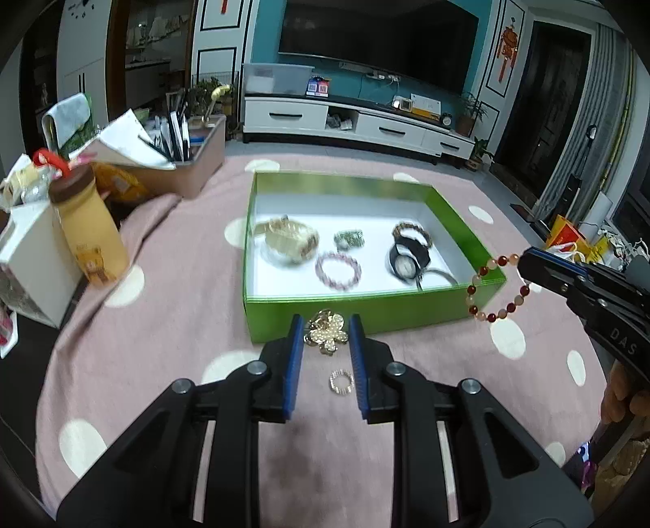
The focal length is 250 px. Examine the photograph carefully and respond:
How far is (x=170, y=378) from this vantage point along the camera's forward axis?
0.173 metres

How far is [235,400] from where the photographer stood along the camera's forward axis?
6.2 centimetres

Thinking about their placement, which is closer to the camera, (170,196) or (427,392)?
(427,392)

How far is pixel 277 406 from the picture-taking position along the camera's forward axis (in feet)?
0.215

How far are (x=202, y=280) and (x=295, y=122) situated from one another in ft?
5.543

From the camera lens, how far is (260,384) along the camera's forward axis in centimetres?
7.3

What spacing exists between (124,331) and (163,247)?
0.419 ft

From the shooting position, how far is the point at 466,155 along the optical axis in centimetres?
197.9

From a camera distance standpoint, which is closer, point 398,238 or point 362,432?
point 362,432

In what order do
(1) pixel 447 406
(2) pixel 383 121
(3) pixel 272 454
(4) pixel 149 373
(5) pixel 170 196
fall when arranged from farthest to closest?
1. (2) pixel 383 121
2. (5) pixel 170 196
3. (4) pixel 149 373
4. (3) pixel 272 454
5. (1) pixel 447 406

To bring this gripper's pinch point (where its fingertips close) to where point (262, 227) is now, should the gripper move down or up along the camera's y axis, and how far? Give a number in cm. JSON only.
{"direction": "up", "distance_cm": 6.9}

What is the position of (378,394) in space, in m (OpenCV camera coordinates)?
(0.017, 0.044, 0.071)

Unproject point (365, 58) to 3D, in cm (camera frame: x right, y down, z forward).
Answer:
(32.4, -158.7, 150.4)

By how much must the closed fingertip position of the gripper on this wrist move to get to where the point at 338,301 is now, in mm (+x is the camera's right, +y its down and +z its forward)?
(10, -2, 52)

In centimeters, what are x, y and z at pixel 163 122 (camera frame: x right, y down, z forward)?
(-28.0, -23.4, 31.9)

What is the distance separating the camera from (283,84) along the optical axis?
1427mm

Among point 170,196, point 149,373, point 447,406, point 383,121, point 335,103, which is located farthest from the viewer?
point 383,121

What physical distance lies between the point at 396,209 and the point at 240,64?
1932mm

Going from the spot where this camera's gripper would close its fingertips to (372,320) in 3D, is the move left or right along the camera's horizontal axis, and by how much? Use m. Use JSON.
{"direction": "right", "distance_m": 0.043}

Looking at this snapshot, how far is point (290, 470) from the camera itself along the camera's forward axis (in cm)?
14.0

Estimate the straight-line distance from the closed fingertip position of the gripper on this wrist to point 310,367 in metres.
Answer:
0.104

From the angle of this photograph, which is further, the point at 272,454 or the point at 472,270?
the point at 472,270

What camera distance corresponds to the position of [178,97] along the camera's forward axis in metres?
0.331

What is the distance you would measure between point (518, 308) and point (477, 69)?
2568 millimetres

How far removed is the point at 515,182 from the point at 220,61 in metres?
3.082

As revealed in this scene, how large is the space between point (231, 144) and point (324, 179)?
5.411 feet

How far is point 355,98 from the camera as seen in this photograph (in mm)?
1811
